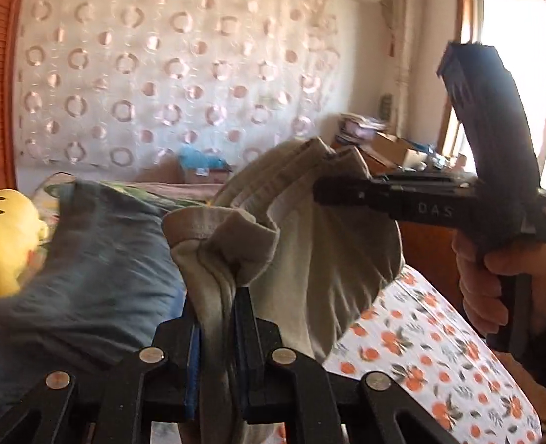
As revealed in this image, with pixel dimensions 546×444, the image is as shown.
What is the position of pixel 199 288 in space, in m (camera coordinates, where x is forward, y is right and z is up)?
(0.108, -0.026, -0.025)

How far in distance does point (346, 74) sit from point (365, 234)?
236.3cm

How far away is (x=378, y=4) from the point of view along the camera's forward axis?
6.558 feet

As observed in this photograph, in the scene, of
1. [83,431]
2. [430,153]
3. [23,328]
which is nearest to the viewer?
[83,431]

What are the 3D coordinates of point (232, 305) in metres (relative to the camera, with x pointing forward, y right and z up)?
(0.110, -0.015, -0.031)

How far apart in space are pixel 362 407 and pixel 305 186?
5.29 inches

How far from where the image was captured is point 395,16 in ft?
6.207

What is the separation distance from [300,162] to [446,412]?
1.177 feet

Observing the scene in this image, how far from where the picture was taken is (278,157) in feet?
0.604

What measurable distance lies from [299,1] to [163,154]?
4.936 feet

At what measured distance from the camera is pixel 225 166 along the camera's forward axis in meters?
2.011

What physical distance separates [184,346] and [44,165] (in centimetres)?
222.0

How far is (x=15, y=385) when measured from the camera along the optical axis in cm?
13.3

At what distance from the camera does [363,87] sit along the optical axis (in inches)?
89.87

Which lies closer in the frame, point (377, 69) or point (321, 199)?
point (321, 199)

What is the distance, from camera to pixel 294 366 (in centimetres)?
7.6

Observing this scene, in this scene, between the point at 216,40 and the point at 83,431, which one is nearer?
the point at 83,431

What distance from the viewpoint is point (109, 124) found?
172.7 cm

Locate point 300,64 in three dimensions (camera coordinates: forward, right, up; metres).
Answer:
(2.009, 0.233, 1.128)

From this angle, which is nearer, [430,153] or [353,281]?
[353,281]

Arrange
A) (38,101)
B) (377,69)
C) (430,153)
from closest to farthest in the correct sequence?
(38,101), (430,153), (377,69)

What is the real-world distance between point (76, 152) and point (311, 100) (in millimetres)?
1724

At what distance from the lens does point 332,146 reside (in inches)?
94.03
